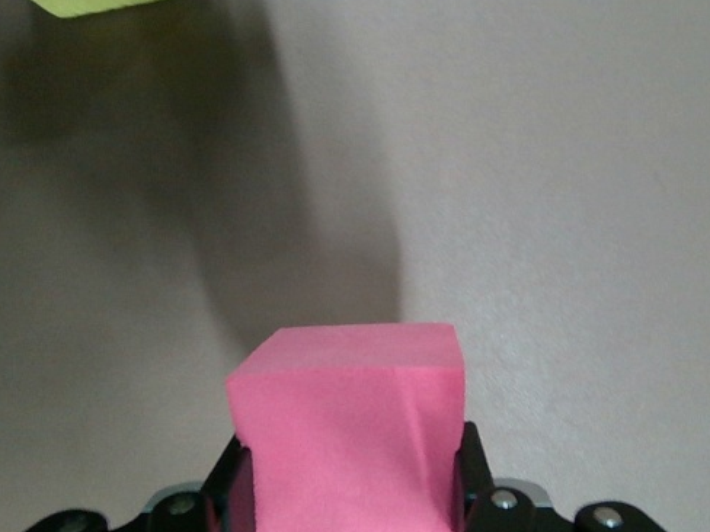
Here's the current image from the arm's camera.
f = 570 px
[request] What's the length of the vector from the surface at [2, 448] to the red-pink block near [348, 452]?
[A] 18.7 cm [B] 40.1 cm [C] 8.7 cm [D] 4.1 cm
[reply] A
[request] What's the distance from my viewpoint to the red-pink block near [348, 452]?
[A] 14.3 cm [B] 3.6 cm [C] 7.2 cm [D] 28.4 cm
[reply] A
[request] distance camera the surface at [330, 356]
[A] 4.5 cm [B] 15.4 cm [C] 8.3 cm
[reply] B
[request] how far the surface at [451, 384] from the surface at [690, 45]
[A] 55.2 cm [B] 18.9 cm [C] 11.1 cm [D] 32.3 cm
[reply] B
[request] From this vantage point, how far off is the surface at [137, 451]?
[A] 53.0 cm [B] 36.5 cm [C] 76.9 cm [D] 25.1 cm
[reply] D
